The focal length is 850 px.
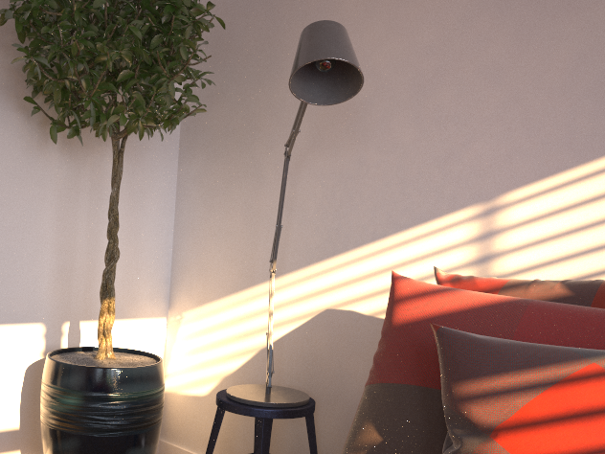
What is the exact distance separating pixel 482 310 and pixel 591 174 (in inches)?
25.5

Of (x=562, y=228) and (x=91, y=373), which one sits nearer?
(x=562, y=228)

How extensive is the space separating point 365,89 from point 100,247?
1.23 m

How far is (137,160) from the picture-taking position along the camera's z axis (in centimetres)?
346

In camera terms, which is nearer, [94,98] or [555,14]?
[555,14]

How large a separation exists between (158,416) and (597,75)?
1.77 meters

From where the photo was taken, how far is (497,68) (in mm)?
2597

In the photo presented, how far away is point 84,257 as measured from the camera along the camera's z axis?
10.8 feet

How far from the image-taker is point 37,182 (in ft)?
10.3

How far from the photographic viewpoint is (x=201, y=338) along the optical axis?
11.4 ft

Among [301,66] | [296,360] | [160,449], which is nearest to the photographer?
[301,66]

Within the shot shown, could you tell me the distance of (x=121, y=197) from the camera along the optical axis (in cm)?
341

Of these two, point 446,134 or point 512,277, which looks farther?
point 446,134

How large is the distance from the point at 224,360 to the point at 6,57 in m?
1.41

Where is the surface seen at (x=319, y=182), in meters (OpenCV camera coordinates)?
(0.06, -0.16, 3.06)

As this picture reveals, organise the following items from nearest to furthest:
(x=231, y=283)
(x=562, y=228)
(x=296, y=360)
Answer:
1. (x=562, y=228)
2. (x=296, y=360)
3. (x=231, y=283)

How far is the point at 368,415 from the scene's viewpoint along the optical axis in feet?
6.35

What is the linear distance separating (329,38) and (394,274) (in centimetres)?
62

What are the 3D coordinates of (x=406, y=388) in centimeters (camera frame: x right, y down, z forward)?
(23, 36, 190)

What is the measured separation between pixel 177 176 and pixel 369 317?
1181mm

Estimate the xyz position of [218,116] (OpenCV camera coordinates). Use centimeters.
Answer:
(-34, -44, 344)

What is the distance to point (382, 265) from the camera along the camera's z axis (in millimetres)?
2850

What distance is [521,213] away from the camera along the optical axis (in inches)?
99.2
